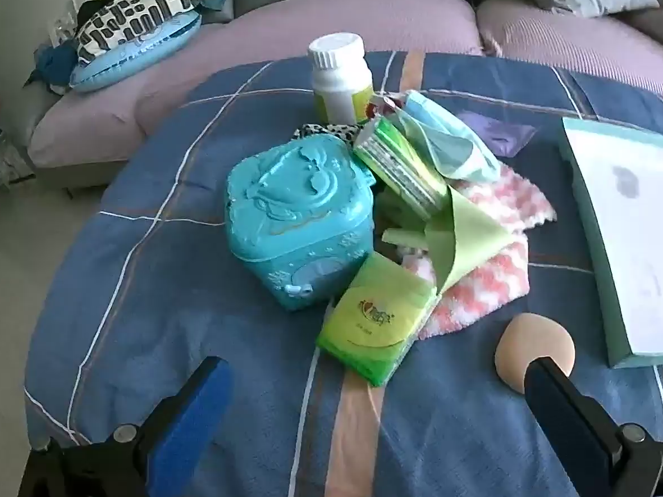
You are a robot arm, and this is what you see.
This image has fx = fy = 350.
Prompt: The green tissue pack: how wide?
[1] 5 cm
[2] 7 cm
Response: 1

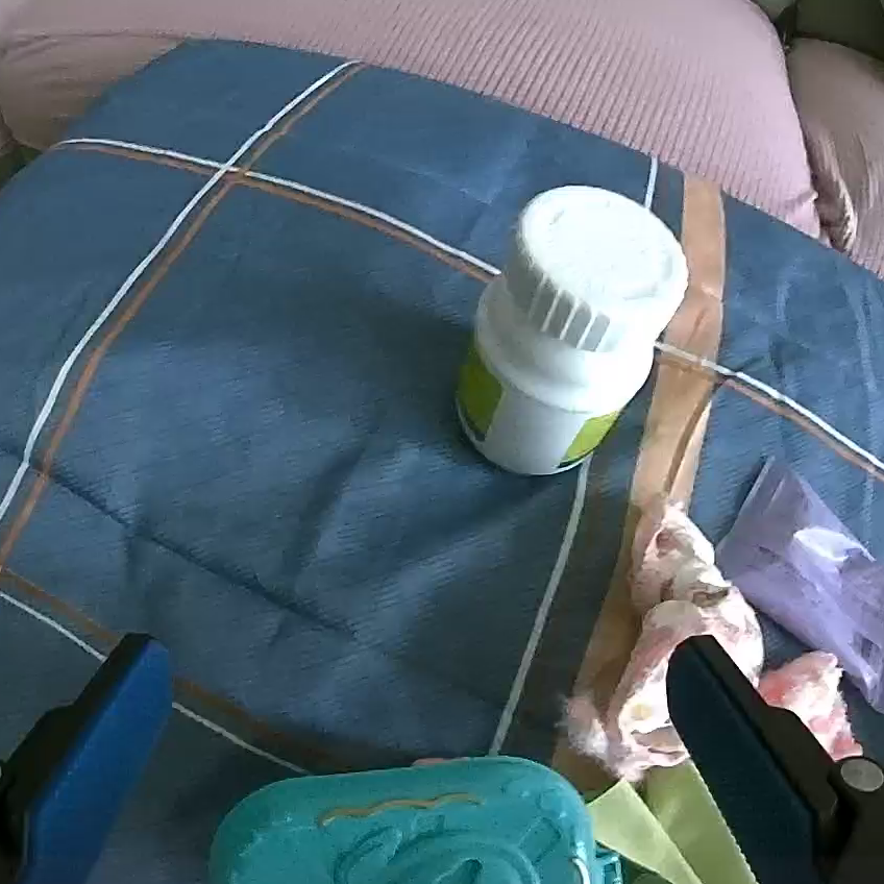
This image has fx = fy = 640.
Prompt: The white pill bottle: how wide (cm)? No need to be exact.
Response: 5 cm

